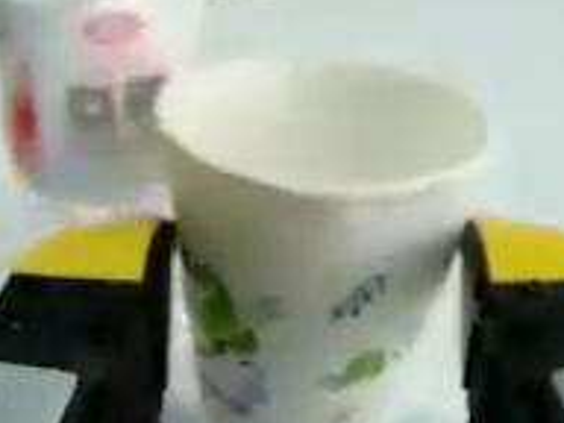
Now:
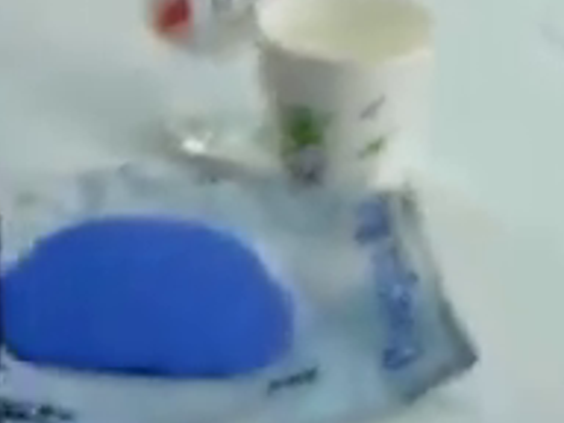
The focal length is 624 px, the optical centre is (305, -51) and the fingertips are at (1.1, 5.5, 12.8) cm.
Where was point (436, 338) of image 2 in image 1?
out of view
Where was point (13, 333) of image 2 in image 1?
out of view
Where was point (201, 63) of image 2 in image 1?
[69, 205]
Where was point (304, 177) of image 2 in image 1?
[228, 407]
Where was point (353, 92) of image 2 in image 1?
[322, 261]
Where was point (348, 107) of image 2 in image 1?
[309, 290]
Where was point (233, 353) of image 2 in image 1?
out of view
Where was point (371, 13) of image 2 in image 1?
[373, 106]
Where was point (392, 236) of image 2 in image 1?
out of view
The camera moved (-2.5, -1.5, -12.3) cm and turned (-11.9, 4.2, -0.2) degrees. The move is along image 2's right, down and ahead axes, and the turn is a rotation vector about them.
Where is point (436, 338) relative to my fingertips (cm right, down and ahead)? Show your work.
In image 1: out of view, so can't triangulate
Depth ≈ 16.6 cm
Right of the camera ≈ 4.1 cm
Down from the camera ≈ 12.3 cm
Offset = (right, down, depth) - fingertips = (4.1, 12.3, 16.6) - (1.1, 5.5, 12.8) = (3.0, 6.8, 3.8) cm
Between the fingers? no
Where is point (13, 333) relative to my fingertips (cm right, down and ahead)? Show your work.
In image 1: out of view, so can't triangulate
Depth ≈ 16.9 cm
Right of the camera ≈ -10.2 cm
Down from the camera ≈ 13.3 cm
Offset = (right, down, depth) - fingertips = (-10.2, 13.3, 16.9) - (1.1, 5.5, 12.8) = (-11.3, 7.8, 4.1) cm
Between the fingers? no
